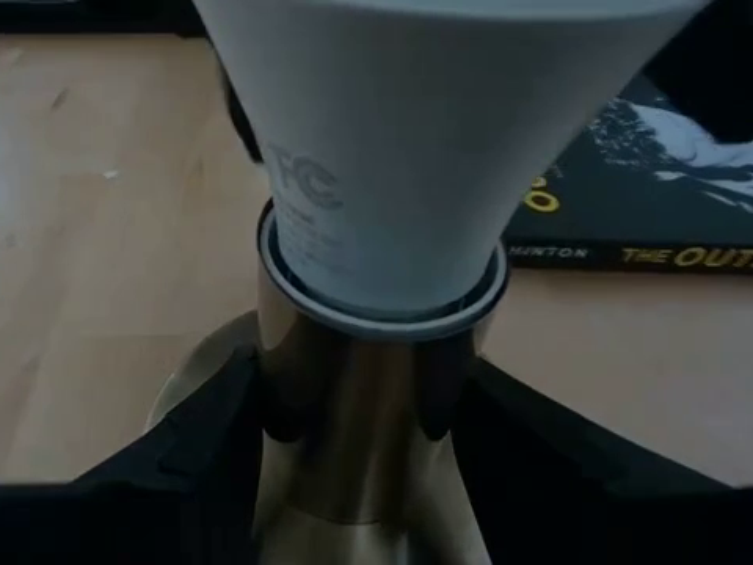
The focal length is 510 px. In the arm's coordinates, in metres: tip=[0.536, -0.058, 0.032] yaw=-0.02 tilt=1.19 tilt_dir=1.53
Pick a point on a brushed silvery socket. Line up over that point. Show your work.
Brushed silvery socket: pixel (352, 424)
Spot straight below the gripper: (343, 454)
Error right in the image ≈ -0.004 m
Error up in the image ≈ -0.023 m, after correcting for the viewing angle (in raw pixels, the point is above the landing spot)
Image right, in the arm's axes = (cos(yaw), sin(yaw)) = (cos(-0.02), sin(-0.02)) = (1.000, -0.020)
Image up, in the arm's axes = (-sin(yaw), cos(yaw)) = (0.020, 1.000)
Move = error right × image right + error up × image up = -0.004 × (1.000, -0.020) + (-0.023) × (0.020, 1.000) = (-0.004, -0.023) m
Target = tip + move = (0.536, -0.058) + (-0.004, -0.023) = (0.532, -0.081) m
Length of the move = √((-0.004)² + (-0.023)²) = 0.023 m
Lined up before moving (within 0.02 m)? 0.023 ≥ 0.02, so no
